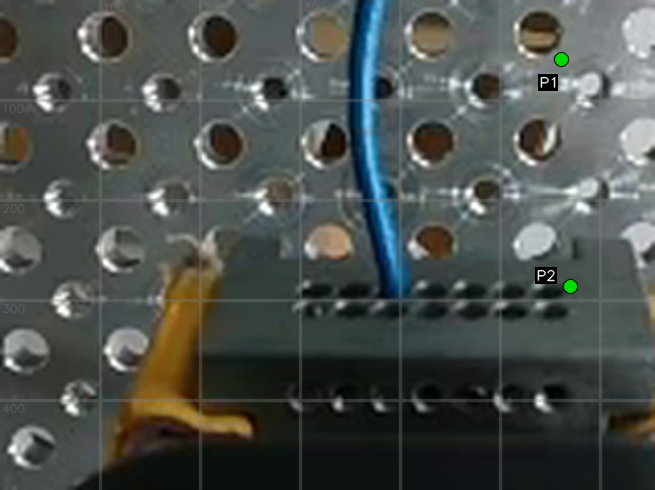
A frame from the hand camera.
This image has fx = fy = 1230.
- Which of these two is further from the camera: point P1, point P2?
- point P1
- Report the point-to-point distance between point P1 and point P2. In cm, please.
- 11.3 centimetres
